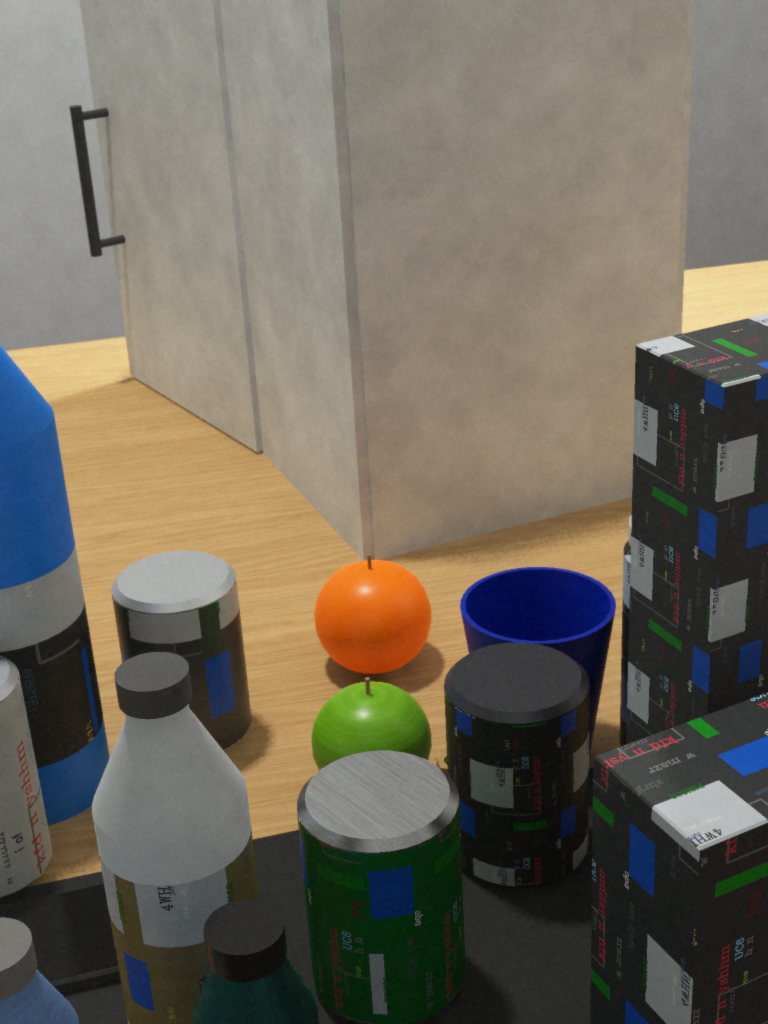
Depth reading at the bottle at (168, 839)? Approximately 590 mm
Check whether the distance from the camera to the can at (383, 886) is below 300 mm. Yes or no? No
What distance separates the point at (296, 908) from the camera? Approximately 763 mm
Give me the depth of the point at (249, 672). Approximately 979 mm
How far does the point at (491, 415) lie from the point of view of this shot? Approximately 1104 mm
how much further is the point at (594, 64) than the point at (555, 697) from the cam Approximately 295 mm
